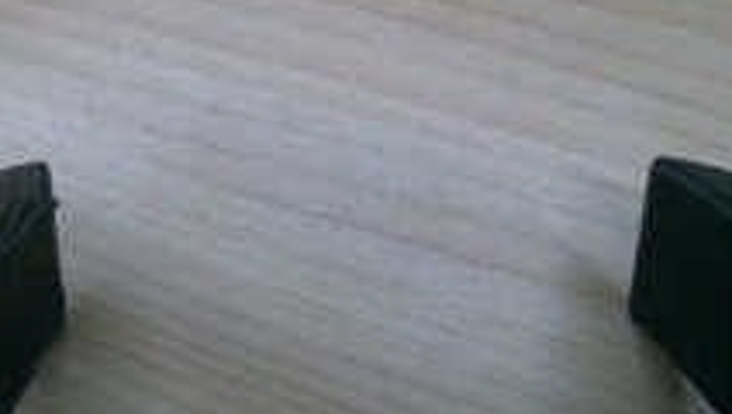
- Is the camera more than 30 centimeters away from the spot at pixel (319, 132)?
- no
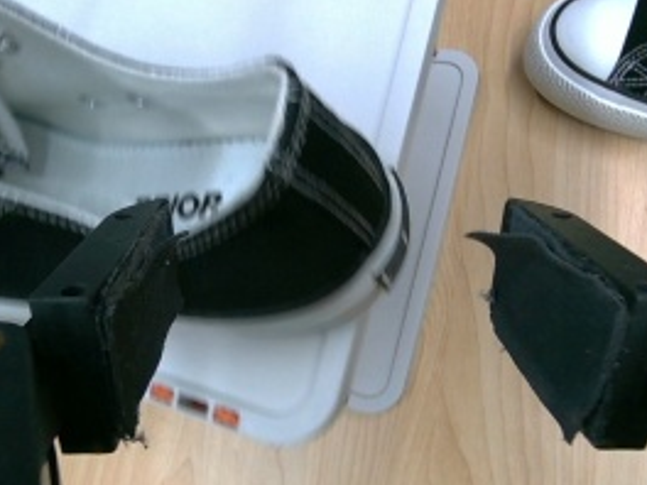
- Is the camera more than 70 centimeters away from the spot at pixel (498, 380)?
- no
